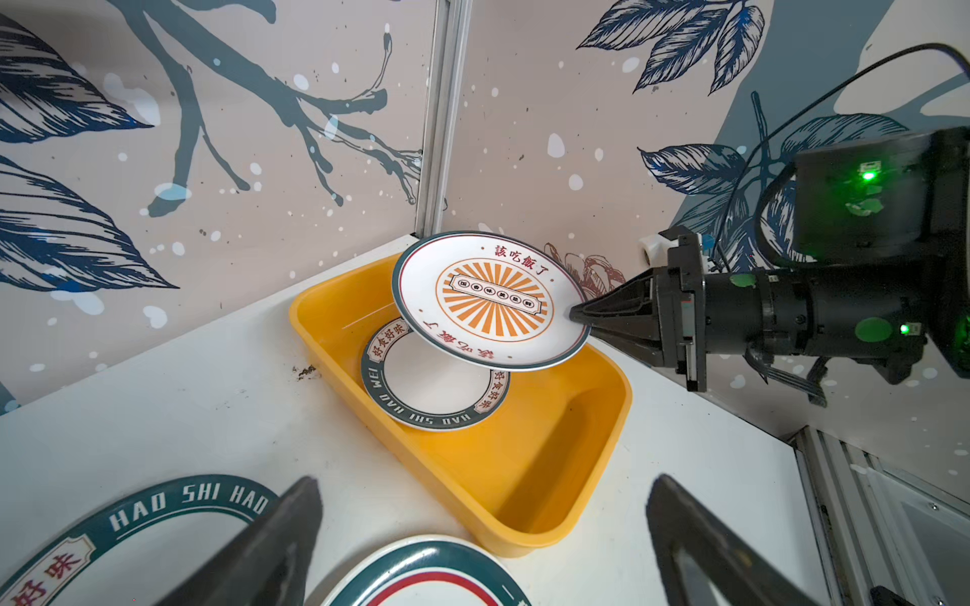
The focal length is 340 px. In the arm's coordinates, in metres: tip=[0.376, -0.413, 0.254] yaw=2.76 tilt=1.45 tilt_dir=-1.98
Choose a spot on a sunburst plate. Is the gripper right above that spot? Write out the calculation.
Sunburst plate: pixel (493, 299)
Spot straight below the gripper: below the image
Offset right in the image ~ 0.029 m
Offset up in the image ~ 0.209 m
Image right, in the arm's axes = (cos(yaw), sin(yaw)) = (cos(2.76), sin(2.76)) = (-0.928, 0.372)
Image up, in the arm's axes = (-sin(yaw), cos(yaw)) = (-0.372, -0.928)
Move = offset right * image right + offset up * image up = 0.029 * (-0.928, 0.372) + 0.209 * (-0.372, -0.928) = (-0.105, -0.183) m
Target = tip + move = (0.376, -0.413) + (-0.105, -0.183) = (0.271, -0.596) m
Length of the move = sqrt((-0.105)**2 + (-0.183)**2) = 0.211 m
Lined up (within 0.02 m)? 0.211 >= 0.02, so no
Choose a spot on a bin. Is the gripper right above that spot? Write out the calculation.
Bin: pixel (550, 471)
Spot straight below the gripper: below the image
Offset right in the image ~ 0.125 m
Offset up in the image ~ 0.156 m
Image right, in the arm's axes = (cos(yaw), sin(yaw)) = (cos(2.76), sin(2.76)) = (-0.928, 0.372)
Image up, in the arm's axes = (-sin(yaw), cos(yaw)) = (-0.372, -0.928)
Move = offset right * image right + offset up * image up = 0.125 * (-0.928, 0.372) + 0.156 * (-0.372, -0.928) = (-0.174, -0.098) m
Target = tip + move = (0.376, -0.413) + (-0.174, -0.098) = (0.202, -0.511) m
Length of the move = sqrt((-0.174)**2 + (-0.098)**2) = 0.200 m
Lined up (within 0.02 m)? 0.200 >= 0.02, so no
